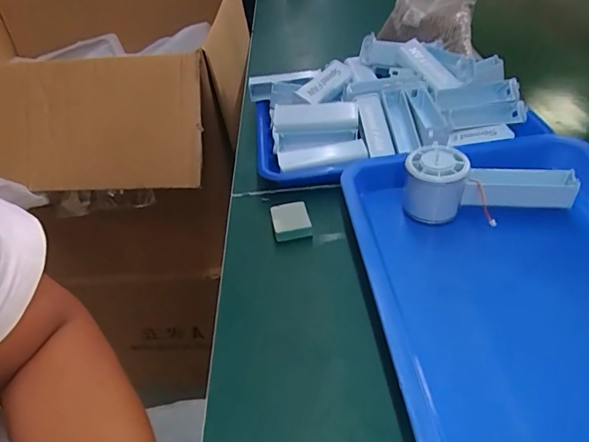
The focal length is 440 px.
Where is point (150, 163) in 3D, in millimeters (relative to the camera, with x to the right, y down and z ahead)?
(-188, -75, 571)

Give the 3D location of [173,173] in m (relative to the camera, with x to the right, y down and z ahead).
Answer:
(-0.157, -0.062, 0.566)

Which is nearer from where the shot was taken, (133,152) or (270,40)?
(133,152)

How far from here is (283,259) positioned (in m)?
0.427

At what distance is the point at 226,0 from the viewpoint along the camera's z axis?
2.680 ft

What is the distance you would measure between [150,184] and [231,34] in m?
0.378

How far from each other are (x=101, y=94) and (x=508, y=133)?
0.506 m

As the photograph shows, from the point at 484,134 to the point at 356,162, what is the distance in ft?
0.494

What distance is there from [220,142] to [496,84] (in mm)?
394

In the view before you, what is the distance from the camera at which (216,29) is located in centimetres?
79.5

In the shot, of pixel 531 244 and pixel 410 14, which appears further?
pixel 410 14

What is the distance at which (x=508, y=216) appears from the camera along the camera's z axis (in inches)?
16.73

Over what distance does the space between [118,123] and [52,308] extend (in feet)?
1.069

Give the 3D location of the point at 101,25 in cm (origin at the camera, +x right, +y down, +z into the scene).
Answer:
(-41.3, -41.8, 93.5)

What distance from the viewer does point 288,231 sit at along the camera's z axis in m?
0.431

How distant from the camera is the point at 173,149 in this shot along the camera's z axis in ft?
1.866

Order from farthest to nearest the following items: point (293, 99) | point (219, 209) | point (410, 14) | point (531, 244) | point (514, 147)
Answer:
point (219, 209) > point (410, 14) > point (293, 99) > point (514, 147) > point (531, 244)

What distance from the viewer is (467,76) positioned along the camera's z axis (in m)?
0.550

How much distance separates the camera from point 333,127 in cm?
51.7

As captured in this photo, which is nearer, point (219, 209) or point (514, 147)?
point (514, 147)

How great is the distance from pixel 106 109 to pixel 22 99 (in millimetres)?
108

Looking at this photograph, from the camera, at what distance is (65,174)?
56.5 centimetres

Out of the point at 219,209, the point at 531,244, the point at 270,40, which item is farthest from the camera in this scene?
the point at 270,40
